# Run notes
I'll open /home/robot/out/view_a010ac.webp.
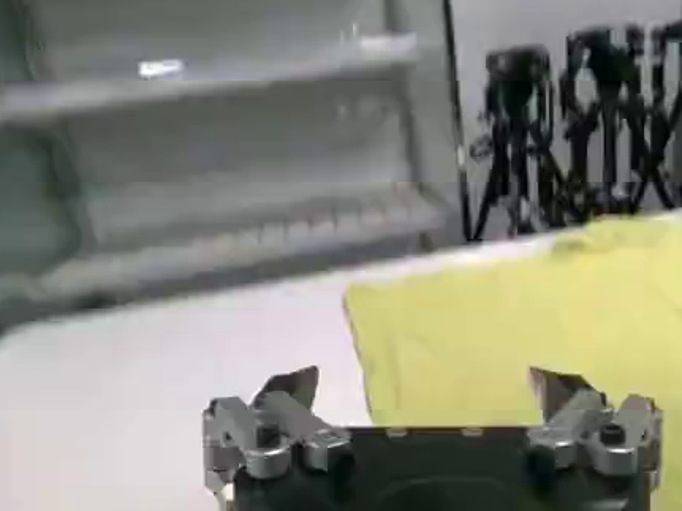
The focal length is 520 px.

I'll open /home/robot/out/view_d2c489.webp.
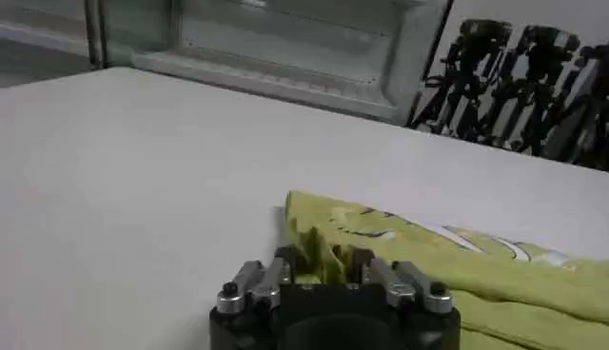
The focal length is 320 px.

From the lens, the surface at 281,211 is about 28 cm away.
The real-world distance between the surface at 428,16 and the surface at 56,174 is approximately 101 cm.
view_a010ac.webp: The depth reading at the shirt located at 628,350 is 39 cm.
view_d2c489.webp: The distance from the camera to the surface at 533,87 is 116 cm.
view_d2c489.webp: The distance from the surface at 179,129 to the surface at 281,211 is 21 cm.
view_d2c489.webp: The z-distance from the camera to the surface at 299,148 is 42 cm.
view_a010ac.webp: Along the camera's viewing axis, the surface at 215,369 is 50 cm out.
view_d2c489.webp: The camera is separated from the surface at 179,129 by 40 cm.
